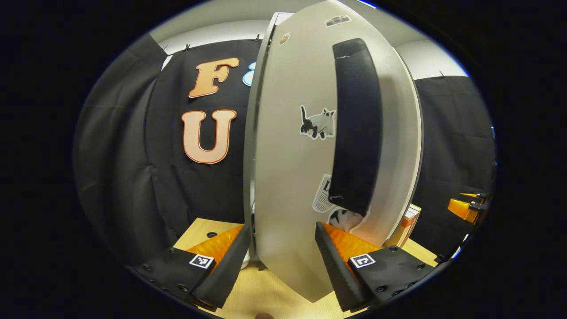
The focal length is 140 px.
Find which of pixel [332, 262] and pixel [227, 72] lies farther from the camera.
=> pixel [227, 72]
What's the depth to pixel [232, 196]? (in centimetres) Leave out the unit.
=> 68
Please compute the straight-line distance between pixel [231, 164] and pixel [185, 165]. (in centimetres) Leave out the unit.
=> 26
